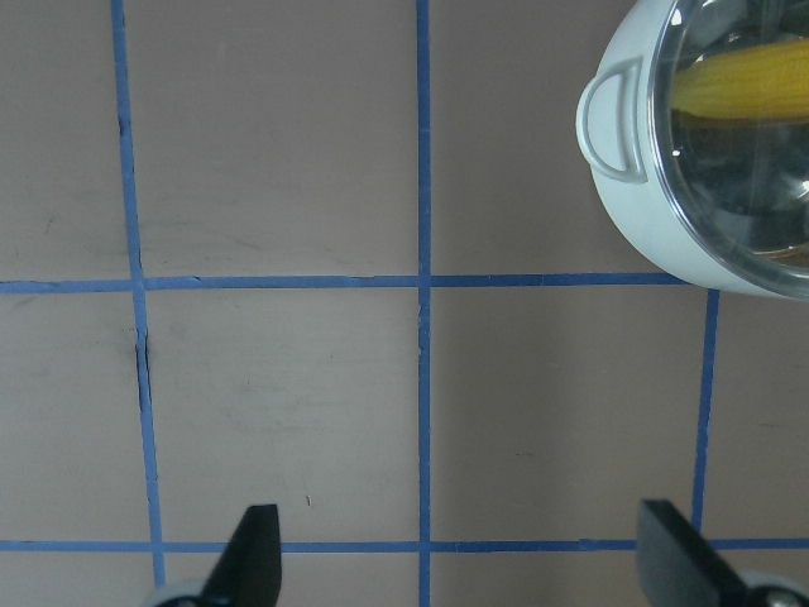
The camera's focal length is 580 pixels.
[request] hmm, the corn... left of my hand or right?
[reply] That's right.
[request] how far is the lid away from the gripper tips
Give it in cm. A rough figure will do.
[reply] 35 cm away.
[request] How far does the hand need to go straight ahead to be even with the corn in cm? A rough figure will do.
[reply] Approximately 23 cm.
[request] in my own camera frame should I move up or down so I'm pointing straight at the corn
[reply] Up, in the camera frame.
